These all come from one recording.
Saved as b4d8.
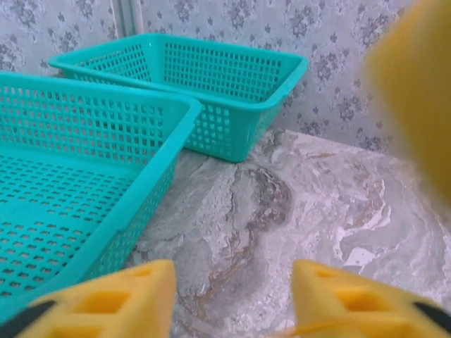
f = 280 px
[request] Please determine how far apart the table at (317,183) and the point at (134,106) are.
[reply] 254 mm
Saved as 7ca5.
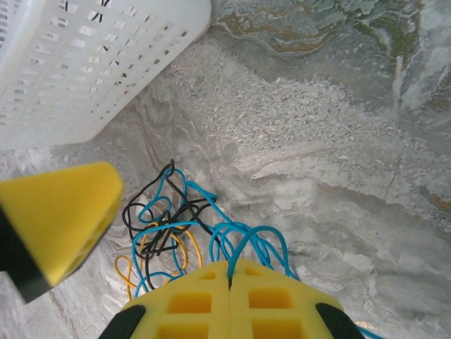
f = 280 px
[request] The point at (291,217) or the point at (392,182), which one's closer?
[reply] the point at (392,182)
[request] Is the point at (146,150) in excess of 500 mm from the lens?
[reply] no
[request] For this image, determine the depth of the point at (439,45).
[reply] 108 mm
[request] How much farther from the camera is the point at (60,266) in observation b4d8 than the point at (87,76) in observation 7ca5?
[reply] 68 mm
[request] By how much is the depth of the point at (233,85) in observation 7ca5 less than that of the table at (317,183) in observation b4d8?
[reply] 195 mm
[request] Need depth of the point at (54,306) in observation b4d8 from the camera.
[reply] 61 mm
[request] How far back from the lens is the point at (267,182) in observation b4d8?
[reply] 366 mm
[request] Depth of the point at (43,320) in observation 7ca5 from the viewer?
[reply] 333 mm
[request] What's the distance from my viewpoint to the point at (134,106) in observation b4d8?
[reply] 327 mm
